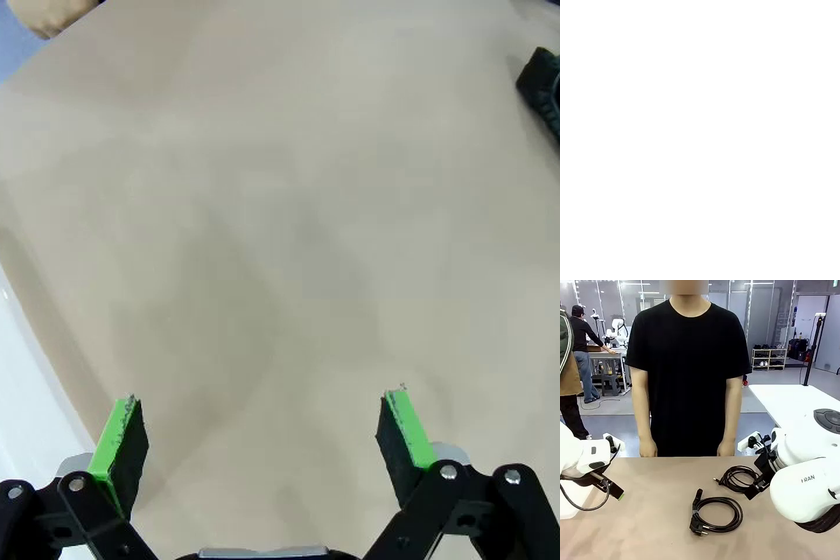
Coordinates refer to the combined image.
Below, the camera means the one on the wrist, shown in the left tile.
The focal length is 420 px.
Checking: how far is the surface at (25,126) from my camera right now (mm)?
=> 282mm
How far away does the surface at (62,285) sit from the point where this was shot (mm)?
=> 259mm
What depth does the camera see the surface at (183,184) at (mm)?
=> 262mm
I want to know how far the surface at (183,184) is from the surface at (249,174). (Unit: mm)
=> 44mm
How far away does the surface at (428,403) sit from the point where this was shot (mm)?
=> 233mm
distance from camera to the surface at (249,174) (mm)?
=> 260mm
